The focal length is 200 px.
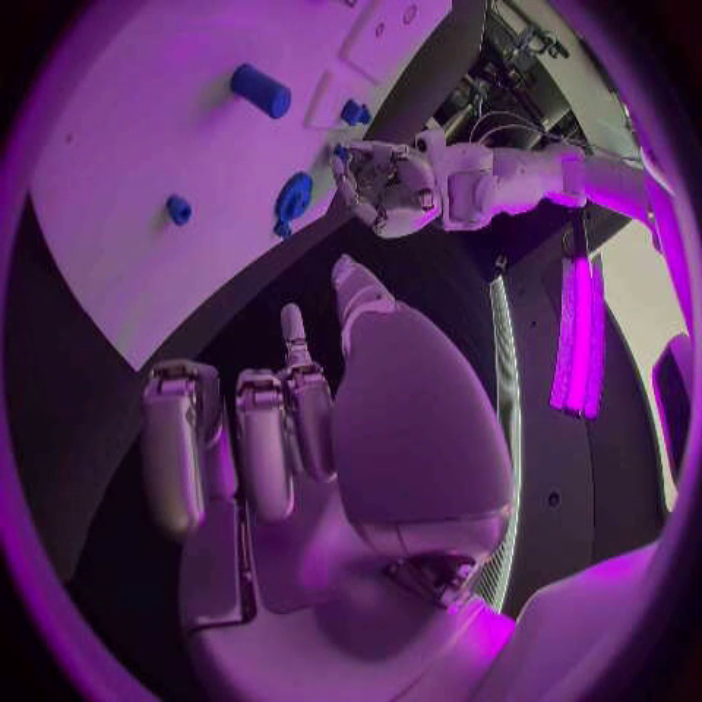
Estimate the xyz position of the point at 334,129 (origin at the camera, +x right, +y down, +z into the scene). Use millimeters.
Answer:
(-14, -219, 184)

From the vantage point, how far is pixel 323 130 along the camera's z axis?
0.570ft

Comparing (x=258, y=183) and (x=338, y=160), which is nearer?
(x=258, y=183)

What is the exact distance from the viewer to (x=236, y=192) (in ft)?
0.466

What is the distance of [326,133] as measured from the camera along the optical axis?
0.182m

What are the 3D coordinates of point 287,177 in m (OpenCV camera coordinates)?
(-0.068, -0.162, 0.191)

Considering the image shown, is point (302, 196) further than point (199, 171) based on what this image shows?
Yes

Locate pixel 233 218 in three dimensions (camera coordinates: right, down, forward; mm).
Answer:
(-114, -107, 164)

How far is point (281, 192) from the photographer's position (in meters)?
0.202

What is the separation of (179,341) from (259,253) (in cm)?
15.0

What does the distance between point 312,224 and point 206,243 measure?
0.266 m

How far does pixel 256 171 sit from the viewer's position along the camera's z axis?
0.145m

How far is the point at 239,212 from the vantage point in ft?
0.541

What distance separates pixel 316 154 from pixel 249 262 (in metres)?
0.149

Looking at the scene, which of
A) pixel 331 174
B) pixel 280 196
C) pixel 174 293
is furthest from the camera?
pixel 331 174

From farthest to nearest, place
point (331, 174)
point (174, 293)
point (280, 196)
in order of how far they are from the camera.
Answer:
point (331, 174), point (280, 196), point (174, 293)

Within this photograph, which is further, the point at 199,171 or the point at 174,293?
the point at 174,293

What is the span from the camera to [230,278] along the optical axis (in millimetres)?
232

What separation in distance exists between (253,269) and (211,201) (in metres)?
0.166

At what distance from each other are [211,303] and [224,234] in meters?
0.094

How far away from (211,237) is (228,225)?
0.021 meters

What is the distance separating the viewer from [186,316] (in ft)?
0.607

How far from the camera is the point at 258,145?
0.404 ft
